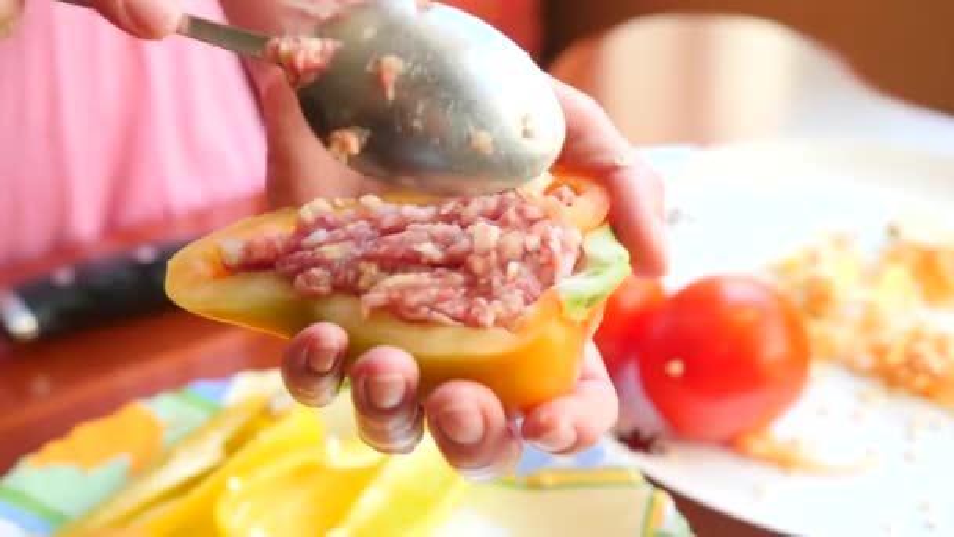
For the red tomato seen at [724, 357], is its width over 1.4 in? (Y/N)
Y.
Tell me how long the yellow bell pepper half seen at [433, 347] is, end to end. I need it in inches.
4.3 in.
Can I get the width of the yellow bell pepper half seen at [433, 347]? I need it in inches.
2.5 in.
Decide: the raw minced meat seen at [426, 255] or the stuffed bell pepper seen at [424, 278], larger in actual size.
The stuffed bell pepper.
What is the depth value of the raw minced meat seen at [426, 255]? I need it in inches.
19.4 in.
